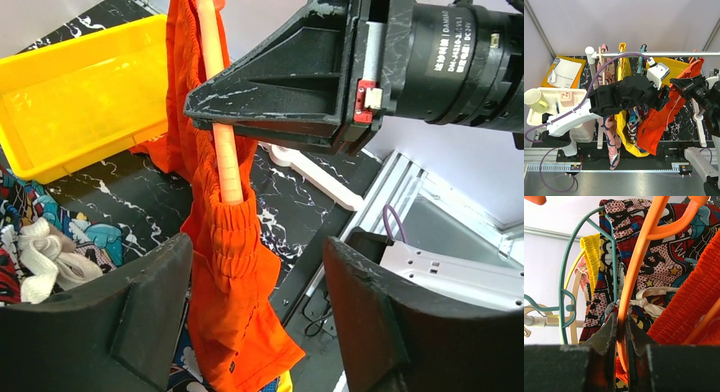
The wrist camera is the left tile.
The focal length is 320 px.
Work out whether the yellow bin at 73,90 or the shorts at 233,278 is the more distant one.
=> the yellow bin
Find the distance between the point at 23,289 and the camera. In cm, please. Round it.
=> 15 centimeters
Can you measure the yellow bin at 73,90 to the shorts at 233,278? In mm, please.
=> 639 millimeters
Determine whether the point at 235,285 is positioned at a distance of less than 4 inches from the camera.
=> nope
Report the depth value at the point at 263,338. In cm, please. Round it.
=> 50 centimeters
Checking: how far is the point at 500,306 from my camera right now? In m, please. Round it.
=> 0.35 meters
